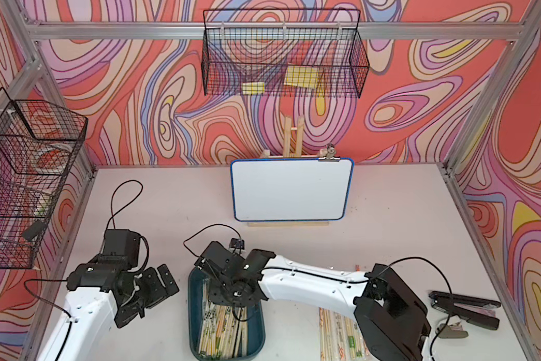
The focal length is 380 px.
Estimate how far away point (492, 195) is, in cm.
106.7
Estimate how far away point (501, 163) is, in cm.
101.6
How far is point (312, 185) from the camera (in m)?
0.956
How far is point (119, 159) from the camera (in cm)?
124.8
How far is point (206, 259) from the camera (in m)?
0.707
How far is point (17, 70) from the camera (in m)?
0.904
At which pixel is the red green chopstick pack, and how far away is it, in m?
(326, 319), 0.902 m
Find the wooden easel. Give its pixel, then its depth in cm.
(296, 152), 91.3 cm
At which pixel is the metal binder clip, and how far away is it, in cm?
(329, 154), 88.5 cm
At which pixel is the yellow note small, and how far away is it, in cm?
(258, 88), 84.3 cm
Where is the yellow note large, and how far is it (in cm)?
(295, 75), 91.1 cm
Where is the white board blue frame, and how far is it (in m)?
(279, 189), 0.964 m
